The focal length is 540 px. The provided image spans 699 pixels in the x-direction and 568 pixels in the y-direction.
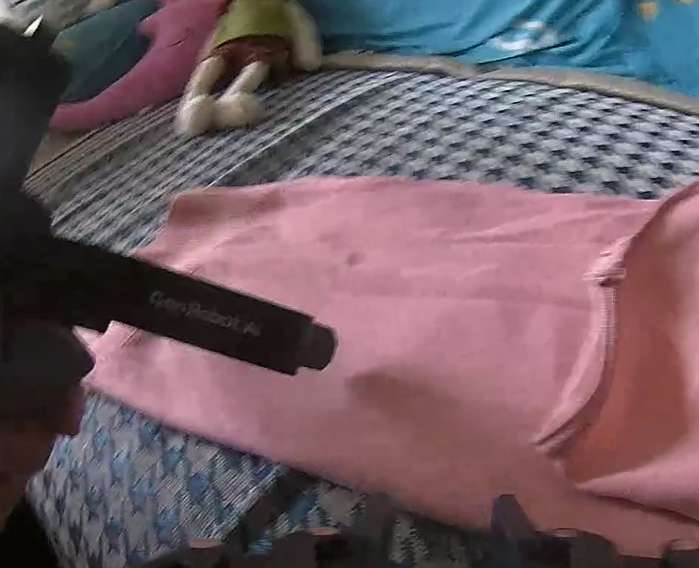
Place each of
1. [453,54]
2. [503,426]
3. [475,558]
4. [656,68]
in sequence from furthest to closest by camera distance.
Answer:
[453,54]
[656,68]
[503,426]
[475,558]

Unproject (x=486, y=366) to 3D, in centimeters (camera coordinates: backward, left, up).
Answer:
(-24.4, -6.2, -3.7)

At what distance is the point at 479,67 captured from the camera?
545 millimetres

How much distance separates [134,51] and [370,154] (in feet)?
1.65

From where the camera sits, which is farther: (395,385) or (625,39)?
(625,39)

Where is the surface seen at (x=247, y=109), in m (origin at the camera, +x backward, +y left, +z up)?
(-0.592, 0.119, 0.197)

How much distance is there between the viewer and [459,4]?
0.53 meters

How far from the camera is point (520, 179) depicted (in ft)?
1.31

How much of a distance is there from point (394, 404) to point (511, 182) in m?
0.23

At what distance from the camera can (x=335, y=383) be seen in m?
0.26

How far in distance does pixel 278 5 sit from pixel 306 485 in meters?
0.63

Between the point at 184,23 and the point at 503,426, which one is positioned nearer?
the point at 503,426

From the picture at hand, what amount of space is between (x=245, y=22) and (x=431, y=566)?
0.67 meters

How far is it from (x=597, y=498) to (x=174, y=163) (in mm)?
560

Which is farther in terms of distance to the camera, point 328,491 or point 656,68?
point 656,68

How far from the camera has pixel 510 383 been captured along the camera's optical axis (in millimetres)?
232

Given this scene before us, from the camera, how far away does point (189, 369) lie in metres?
0.30

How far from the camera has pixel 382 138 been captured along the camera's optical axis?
0.51 metres

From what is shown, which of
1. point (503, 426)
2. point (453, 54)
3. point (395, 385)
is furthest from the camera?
point (453, 54)

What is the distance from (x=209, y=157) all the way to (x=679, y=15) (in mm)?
484

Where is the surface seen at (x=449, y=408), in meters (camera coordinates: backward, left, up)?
(-0.232, -0.043, -0.054)

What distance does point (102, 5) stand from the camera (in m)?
0.77

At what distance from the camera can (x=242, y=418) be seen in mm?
267
